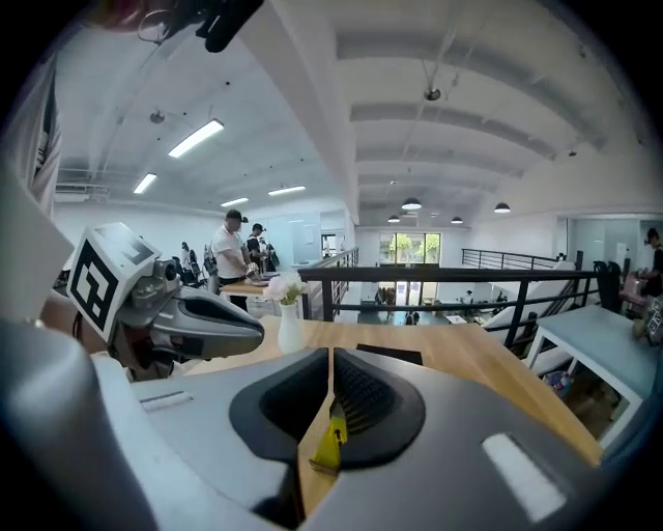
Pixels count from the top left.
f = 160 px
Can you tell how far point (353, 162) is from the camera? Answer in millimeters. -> 3769 mm
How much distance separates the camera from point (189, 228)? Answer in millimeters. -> 4426 mm
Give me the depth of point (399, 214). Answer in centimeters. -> 601 cm
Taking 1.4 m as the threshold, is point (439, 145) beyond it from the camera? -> yes
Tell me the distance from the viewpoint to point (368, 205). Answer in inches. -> 240 in
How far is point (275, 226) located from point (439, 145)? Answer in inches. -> 227 in
